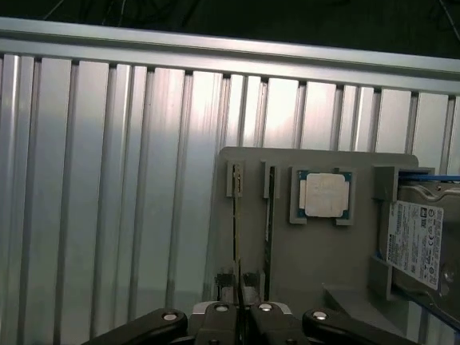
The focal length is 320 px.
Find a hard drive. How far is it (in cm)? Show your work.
Location: (423, 244)
Endpoints: (428, 182), (428, 309)
Size in the image = 309 - 182 = 127 px
Actual size ~ 9.9 cm
Distance from the camera = focal length * actual size / size in the image = 320 * 9.9 / 127 = 24.9 cm
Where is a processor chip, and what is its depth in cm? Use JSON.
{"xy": [323, 195], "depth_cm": 30.9}
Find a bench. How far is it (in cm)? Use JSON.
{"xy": [88, 188], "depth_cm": 32.8}
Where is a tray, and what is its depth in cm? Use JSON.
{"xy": [319, 260], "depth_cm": 32.3}
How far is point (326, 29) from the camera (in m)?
1.106
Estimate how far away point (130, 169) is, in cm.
32.7
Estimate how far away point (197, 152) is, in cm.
32.8
